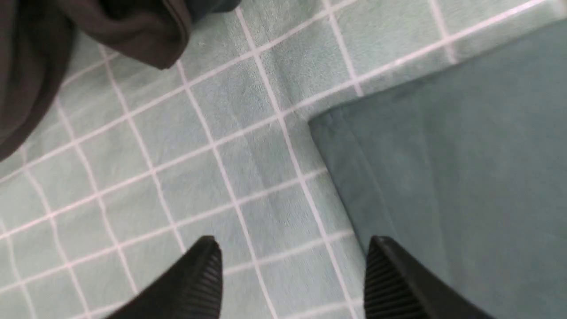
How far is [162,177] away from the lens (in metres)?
0.27

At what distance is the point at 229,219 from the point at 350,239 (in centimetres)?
7.9

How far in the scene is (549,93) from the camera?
0.20 meters

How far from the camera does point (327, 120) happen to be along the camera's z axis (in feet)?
0.76

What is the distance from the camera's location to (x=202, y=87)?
0.830 ft

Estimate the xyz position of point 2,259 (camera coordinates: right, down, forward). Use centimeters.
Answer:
(-22.6, 7.6, 32.0)

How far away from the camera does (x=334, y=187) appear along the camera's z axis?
23.5 centimetres

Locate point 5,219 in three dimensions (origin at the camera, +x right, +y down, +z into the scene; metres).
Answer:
(-0.220, 0.044, 0.314)

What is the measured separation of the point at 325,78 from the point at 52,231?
0.23 m

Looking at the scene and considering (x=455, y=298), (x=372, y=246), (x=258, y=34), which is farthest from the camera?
(x=258, y=34)

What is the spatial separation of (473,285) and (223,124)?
0.17 meters

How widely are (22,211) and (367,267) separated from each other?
0.975 feet

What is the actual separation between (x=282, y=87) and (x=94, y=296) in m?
0.21

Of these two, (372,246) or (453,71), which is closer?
(372,246)

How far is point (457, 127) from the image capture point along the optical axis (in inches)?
8.34

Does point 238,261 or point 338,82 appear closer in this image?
point 338,82

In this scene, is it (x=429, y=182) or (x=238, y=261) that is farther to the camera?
(x=238, y=261)

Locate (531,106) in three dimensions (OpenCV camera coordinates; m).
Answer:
(0.121, -0.028, 0.199)

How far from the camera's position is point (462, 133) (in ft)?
0.69

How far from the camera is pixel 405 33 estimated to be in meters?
0.21

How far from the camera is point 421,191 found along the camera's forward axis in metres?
0.22

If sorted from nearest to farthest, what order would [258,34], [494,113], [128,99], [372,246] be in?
[372,246], [494,113], [258,34], [128,99]

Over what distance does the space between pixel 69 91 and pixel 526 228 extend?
298 mm
